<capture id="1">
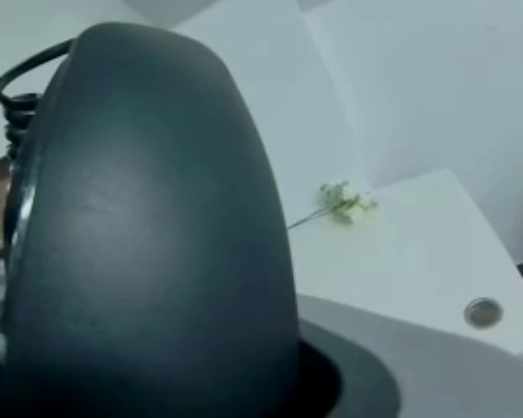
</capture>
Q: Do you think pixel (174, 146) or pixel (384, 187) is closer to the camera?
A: pixel (174, 146)
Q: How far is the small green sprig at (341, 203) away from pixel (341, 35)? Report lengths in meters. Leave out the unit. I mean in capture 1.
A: 0.385
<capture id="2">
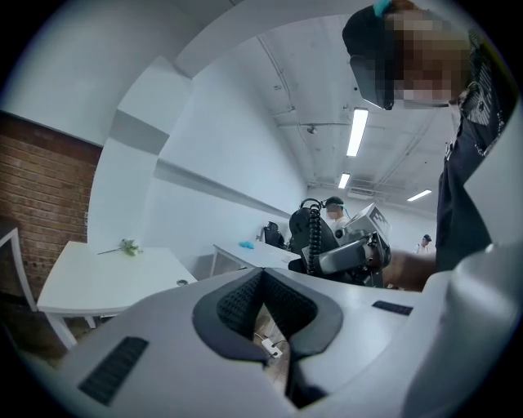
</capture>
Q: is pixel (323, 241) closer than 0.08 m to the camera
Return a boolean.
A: false
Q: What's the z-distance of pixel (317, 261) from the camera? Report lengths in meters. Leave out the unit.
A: 0.142
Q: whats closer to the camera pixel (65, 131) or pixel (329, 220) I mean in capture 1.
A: pixel (65, 131)
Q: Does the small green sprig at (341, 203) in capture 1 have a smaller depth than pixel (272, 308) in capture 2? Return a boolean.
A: false
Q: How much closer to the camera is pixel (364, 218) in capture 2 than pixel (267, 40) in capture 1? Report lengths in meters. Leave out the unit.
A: 0.374
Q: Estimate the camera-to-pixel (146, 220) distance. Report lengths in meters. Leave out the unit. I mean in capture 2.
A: 0.631
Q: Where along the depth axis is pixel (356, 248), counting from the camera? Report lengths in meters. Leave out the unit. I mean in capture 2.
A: 0.136
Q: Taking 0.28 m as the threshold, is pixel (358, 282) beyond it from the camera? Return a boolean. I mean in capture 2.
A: false
